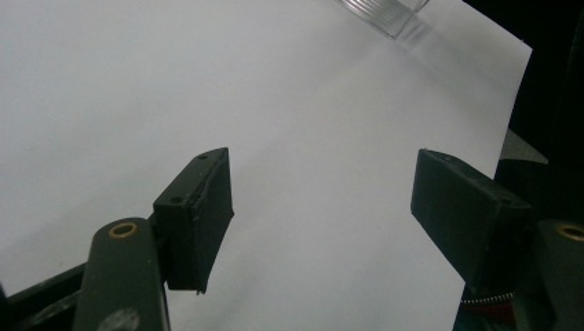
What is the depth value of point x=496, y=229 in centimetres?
about 7.1 cm
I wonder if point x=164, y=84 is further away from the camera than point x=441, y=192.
yes
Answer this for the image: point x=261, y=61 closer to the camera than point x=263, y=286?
no
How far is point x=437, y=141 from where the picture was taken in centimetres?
about 27.1 cm
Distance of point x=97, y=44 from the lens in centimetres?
about 20.8 cm
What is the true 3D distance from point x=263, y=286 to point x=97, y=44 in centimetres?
about 19.9 cm
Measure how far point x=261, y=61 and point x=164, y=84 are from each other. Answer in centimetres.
about 8.3 cm
